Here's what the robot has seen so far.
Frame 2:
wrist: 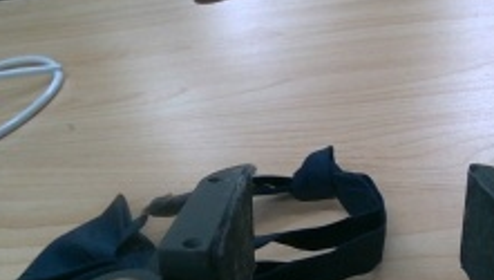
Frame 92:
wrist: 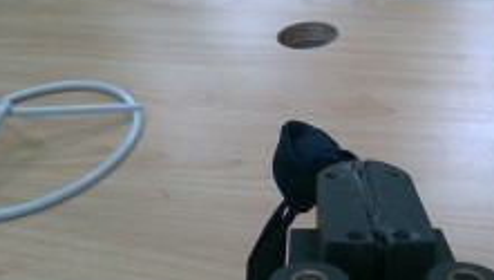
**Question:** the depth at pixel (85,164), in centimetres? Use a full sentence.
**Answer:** The distance from the camera to pixel (85,164) is 30.1 centimetres.

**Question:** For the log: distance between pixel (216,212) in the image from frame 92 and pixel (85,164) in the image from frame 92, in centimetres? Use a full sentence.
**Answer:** The distance separating pixel (216,212) in the image from frame 92 and pixel (85,164) in the image from frame 92 is roughly 9.5 centimetres.

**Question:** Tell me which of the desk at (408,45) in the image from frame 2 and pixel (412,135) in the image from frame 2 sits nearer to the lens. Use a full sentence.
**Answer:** Between pixel (412,135) in the image from frame 2 and the desk at (408,45) in the image from frame 2, the nearer to the camera turns out to be pixel (412,135) in the image from frame 2.

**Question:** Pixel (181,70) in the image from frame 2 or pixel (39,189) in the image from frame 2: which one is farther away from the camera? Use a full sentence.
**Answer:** Out of pixel (181,70) in the image from frame 2 and pixel (39,189) in the image from frame 2, the one further from the camera is pixel (181,70) in the image from frame 2.

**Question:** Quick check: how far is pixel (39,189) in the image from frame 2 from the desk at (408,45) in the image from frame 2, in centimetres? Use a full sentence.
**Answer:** From pixel (39,189) in the image from frame 2 to the desk at (408,45) in the image from frame 2 it is 21.3 centimetres.

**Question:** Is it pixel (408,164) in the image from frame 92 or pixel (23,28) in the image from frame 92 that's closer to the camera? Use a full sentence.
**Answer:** Comparing how far pixel (408,164) in the image from frame 92 and pixel (23,28) in the image from frame 92 are from the camera, the nearer is pixel (408,164) in the image from frame 92.

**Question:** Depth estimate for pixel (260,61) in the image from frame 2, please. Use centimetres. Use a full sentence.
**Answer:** The picture puts pixel (260,61) in the image from frame 2 at a depth of 31.0 centimetres.

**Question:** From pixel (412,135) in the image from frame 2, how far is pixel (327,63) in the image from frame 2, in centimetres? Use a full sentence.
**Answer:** The real-world distance between pixel (412,135) in the image from frame 2 and pixel (327,63) in the image from frame 2 is approximately 8.9 centimetres.

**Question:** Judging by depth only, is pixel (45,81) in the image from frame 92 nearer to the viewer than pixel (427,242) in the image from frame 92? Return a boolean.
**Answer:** false

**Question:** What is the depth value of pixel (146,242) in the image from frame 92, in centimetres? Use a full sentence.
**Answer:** Along the camera's viewing axis, pixel (146,242) in the image from frame 92 is 24.2 centimetres out.

